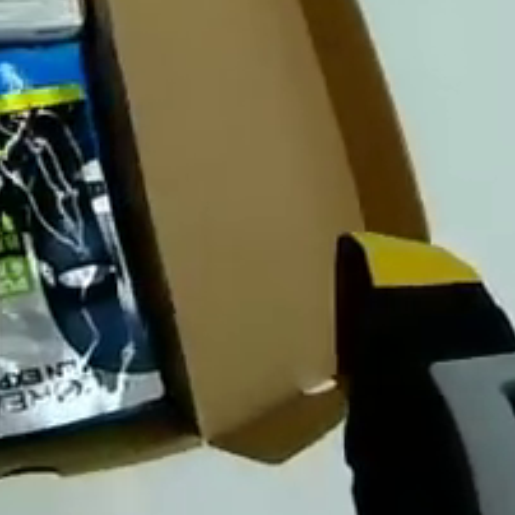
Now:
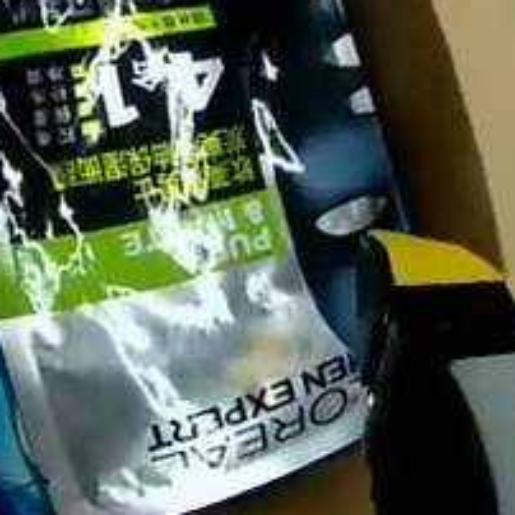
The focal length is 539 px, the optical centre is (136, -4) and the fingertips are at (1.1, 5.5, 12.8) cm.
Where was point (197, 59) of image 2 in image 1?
out of view
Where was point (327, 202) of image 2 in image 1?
[70, 265]
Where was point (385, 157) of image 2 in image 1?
[116, 240]
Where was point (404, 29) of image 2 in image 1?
[128, 159]
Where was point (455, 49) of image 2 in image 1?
[155, 177]
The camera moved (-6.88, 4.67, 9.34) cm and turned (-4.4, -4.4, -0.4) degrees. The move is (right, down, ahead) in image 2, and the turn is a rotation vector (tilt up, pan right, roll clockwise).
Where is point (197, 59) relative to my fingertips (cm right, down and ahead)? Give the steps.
Same point in image 1: out of view, so can't triangulate
Depth ≈ 15.1 cm
Right of the camera = (x - centre x) × depth / focal length = (197 - 136) × 15.1 / 539 = 1.7 cm
Down from the camera = (y - centre y) × depth / focal length = (59 - (-4)) × 15.1 / 539 = 1.8 cm
From the fingertips = (right, down, depth) - fingertips = (1.7, 1.8, 15.1) - (1.1, 5.5, 12.8) = (0.6, -3.7, 2.3) cm
Between the fingers? no
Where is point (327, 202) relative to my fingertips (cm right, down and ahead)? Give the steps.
Same point in image 1: (70, 265)
Lens distortion: too large to triangulate
Depth ≈ 13.9 cm
Right of the camera ≈ 5.4 cm
Down from the camera ≈ 5.9 cm
From the fingertips = (right, down, depth) - fingertips = (5.4, 5.9, 13.9) - (1.1, 5.5, 12.8) = (4.3, 0.4, 1.1) cm
Between the fingers? maybe
